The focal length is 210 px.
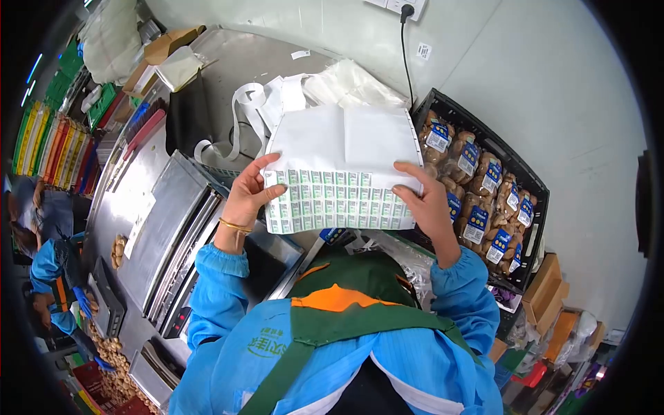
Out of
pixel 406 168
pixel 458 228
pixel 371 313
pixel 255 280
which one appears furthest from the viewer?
pixel 458 228

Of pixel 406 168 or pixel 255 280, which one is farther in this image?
pixel 255 280

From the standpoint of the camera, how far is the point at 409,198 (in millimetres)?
315

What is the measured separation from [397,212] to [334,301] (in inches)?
7.60

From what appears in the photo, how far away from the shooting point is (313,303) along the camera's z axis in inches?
9.60

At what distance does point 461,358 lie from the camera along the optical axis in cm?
14.3

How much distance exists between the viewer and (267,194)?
1.088ft

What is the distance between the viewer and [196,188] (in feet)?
1.441

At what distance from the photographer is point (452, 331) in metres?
0.200

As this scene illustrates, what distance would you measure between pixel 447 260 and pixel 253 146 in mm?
609

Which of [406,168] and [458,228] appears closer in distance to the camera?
[406,168]

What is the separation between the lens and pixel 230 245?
32.8 centimetres

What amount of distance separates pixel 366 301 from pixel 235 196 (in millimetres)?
250

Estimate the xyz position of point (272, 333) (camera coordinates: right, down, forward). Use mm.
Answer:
(-63, 144, 201)

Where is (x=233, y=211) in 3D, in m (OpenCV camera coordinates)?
(-0.151, 0.010, 0.309)

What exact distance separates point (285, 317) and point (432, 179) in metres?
0.282

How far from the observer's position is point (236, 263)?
1.084 feet

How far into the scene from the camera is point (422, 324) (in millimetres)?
208

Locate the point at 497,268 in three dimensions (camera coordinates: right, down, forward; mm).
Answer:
(524, 199, 483)

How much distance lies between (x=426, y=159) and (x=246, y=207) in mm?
462

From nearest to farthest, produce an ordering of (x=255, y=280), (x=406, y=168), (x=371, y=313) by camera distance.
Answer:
(x=371, y=313) < (x=406, y=168) < (x=255, y=280)

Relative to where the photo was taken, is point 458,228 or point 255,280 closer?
point 255,280

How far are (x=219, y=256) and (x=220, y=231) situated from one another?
4.2 centimetres
